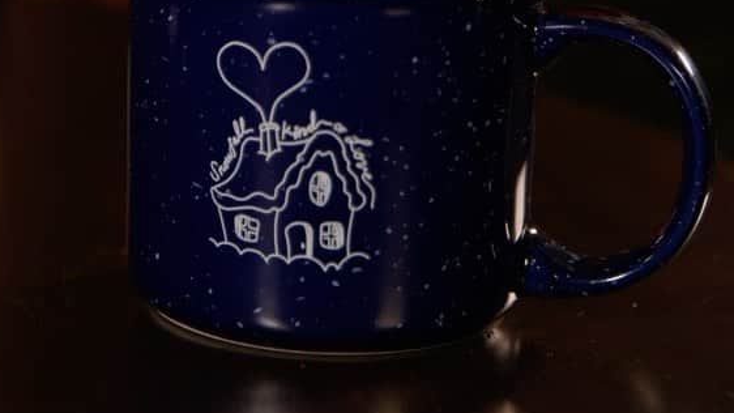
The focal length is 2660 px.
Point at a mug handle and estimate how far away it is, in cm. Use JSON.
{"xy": [694, 167], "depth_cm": 57.4}
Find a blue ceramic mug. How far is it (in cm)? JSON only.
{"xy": [354, 137], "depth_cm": 55.2}
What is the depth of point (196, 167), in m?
0.566
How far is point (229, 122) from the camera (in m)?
0.560
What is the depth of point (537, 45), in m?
0.582
